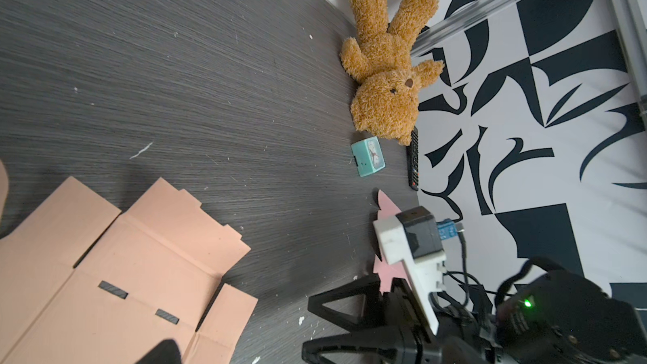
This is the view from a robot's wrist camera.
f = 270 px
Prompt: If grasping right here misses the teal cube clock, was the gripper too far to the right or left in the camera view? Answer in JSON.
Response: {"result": "left"}

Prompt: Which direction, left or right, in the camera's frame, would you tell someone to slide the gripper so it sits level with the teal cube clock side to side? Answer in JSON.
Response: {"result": "right"}

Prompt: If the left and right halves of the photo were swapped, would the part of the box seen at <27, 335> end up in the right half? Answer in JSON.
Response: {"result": "yes"}

